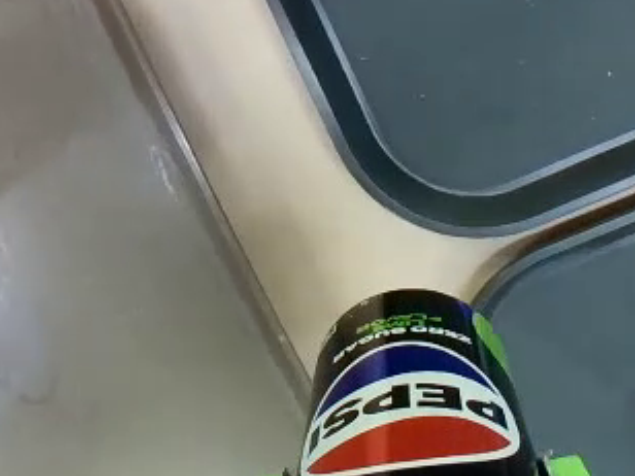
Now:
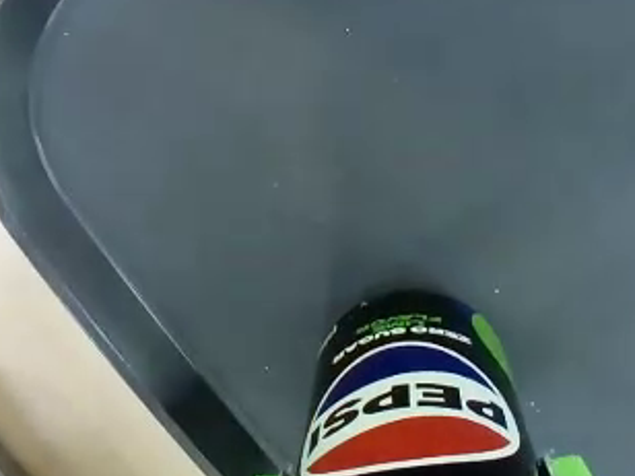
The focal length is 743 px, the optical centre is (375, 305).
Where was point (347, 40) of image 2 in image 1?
out of view
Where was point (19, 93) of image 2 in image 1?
out of view
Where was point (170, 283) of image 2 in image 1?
out of view
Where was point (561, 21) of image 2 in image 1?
out of view
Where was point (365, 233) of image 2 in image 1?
out of view
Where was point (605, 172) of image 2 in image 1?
out of view
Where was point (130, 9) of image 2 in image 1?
out of view
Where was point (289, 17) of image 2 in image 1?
out of view
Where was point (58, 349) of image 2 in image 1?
out of view
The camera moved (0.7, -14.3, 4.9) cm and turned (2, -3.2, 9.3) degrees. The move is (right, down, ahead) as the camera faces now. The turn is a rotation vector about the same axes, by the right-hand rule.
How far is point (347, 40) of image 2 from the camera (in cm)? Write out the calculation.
Same point in image 1: out of view, so can't triangulate
Estimated depth ≈ 17.5 cm
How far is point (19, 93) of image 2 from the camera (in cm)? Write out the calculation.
Same point in image 1: out of view, so can't triangulate
Estimated depth ≈ 17.8 cm
